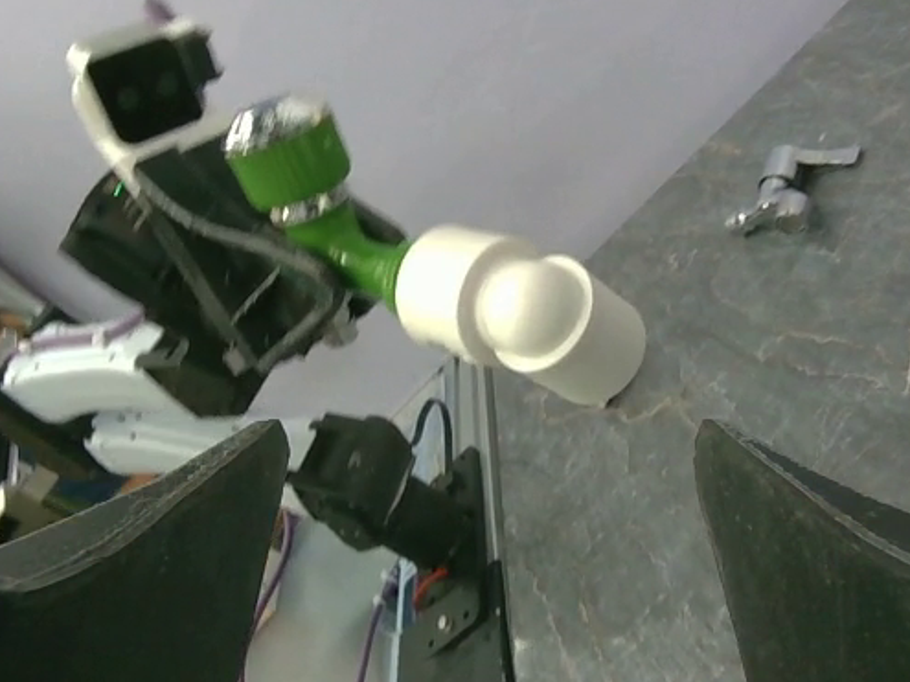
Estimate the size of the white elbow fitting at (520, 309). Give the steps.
Real size ≈ 7.4 cm
Edge pixels: (403, 264), (641, 357)
Apparent size = sqrt((641 - 403)^2 + (357 - 264)^2) = 256 px
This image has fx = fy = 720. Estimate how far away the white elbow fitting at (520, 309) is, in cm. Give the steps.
Depth = focal length * real size / apparent size = 720 * 7.4 / 256 = 20.8 cm
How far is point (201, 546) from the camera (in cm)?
10.8
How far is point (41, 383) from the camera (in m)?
0.517
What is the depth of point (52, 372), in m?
0.507
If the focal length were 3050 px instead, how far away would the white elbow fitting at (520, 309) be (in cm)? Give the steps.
Depth = focal length * real size / apparent size = 3050 * 7.4 / 256 = 88.2 cm
